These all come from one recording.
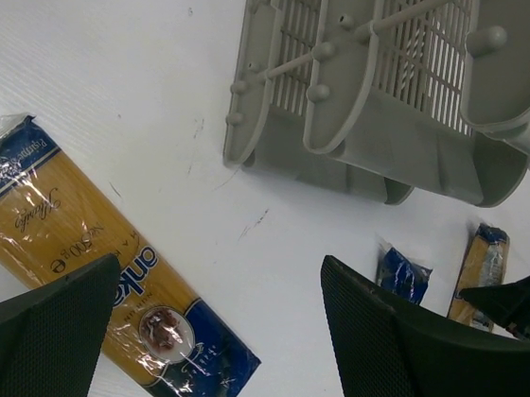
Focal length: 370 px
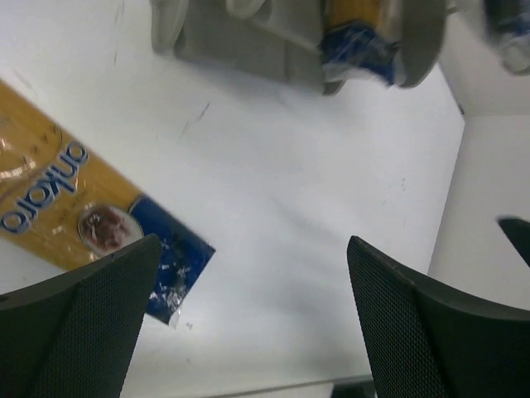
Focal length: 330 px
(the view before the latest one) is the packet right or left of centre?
left
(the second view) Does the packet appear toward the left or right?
left
